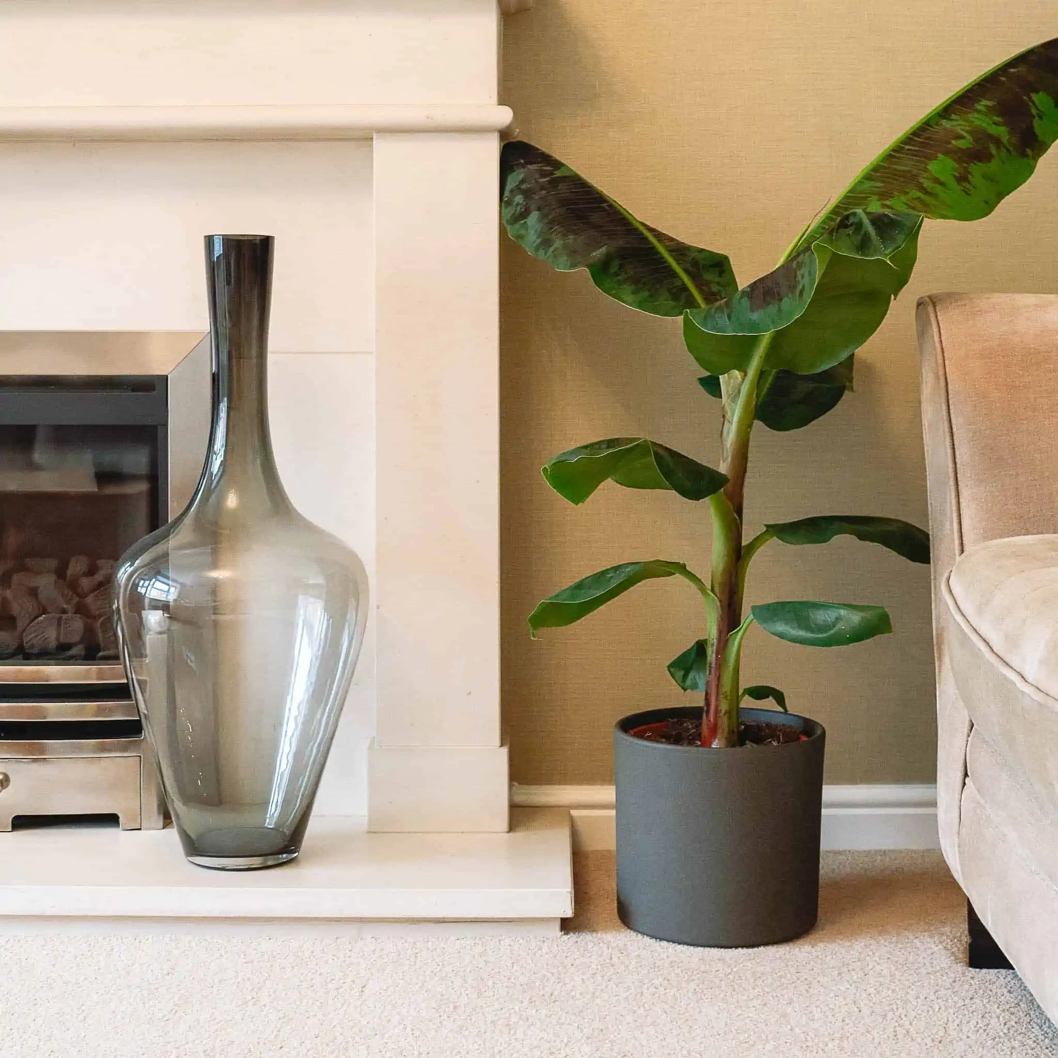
(1) What does the fireplace column measure lengthwise, in metres?
Solution: 0.83 m.
(2) Quick check: the dark grey plant pot wider than 0.098 m? (yes/no)
Solution: yes
(3) the smoke grey glass vase how wide
Use metres.
Solution: 0.27 m
(4) Using depth, how far is the fireplace column at (437, 488) from the vase neck at (239, 381), in metres?
Solution: approx 0.28 m
(5) Quick check: width of the fireplace column, in metres?
Solution: Around 0.14 m, I'd say.
(6) What is the length of the vase neck at its widest or tallest, whichever is longer, in metres?
Solution: I'd guess 0.32 m.
(7) In the real world, how long is the banana plant stem, in metres?
Solution: Estimated 0.44 m.
